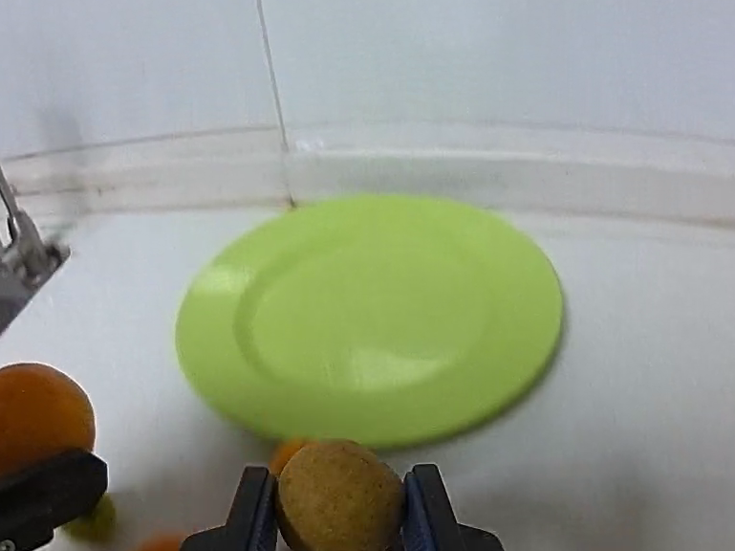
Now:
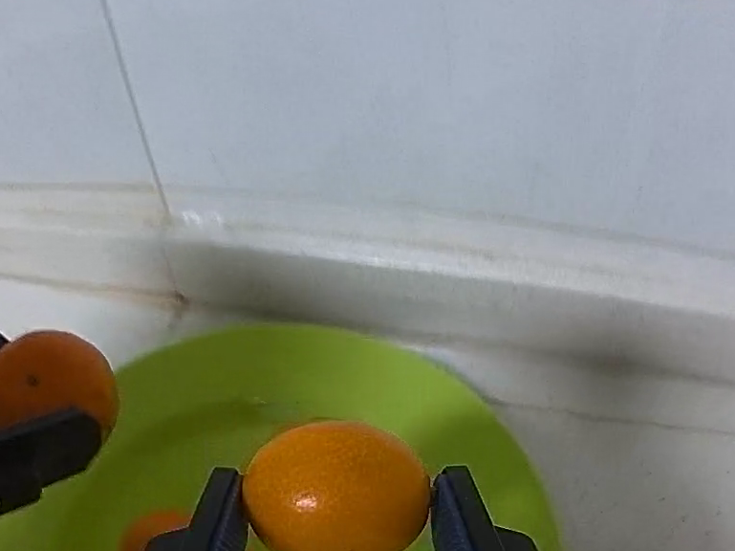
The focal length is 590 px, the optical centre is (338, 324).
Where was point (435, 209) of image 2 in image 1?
[453, 123]
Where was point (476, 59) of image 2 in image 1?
[469, 32]
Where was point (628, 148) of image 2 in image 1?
[555, 73]
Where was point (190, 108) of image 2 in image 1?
[308, 71]
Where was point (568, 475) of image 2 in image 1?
[552, 261]
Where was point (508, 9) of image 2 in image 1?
[483, 4]
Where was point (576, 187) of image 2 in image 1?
[531, 100]
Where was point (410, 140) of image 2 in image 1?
[437, 81]
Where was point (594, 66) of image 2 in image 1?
[530, 30]
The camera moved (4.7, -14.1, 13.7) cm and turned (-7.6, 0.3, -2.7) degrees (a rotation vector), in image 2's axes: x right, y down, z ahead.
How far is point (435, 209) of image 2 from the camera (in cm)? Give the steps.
Match in image 1: (453, 123)
Lens distortion: too large to triangulate
Estimated depth ≈ 23.3 cm
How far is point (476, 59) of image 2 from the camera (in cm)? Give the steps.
Match in image 1: (469, 32)
Lens distortion: too large to triangulate
Estimated depth ≈ 18.0 cm
